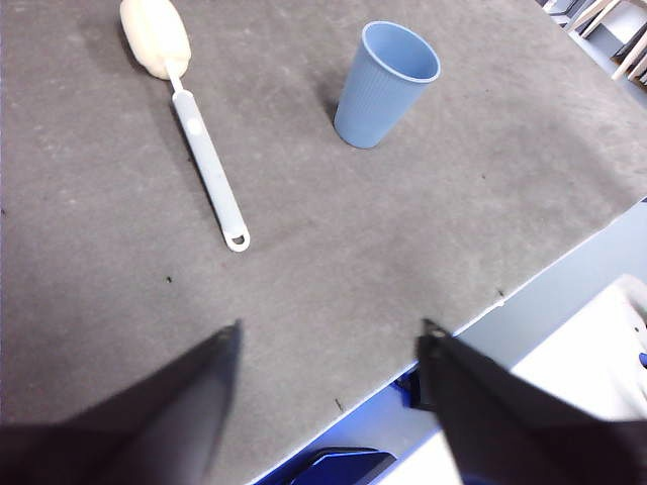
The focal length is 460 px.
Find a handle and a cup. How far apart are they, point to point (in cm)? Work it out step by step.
Handle: at (233, 224), depth: about 38.2 cm
Cup: at (396, 55), depth: about 48.2 cm
Offset in the image plane: about 23.6 cm
Depth offset = 48.2 - 38.2 = 10.0 cm
Straight-line distance = sqrt(offset in the image plane^2 + depth offset^2) = sqrt(23.6^2 + 10.0^2) = 25.6 cm
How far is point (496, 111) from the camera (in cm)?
65.9
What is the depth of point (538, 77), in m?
0.77
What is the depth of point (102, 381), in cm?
29.7
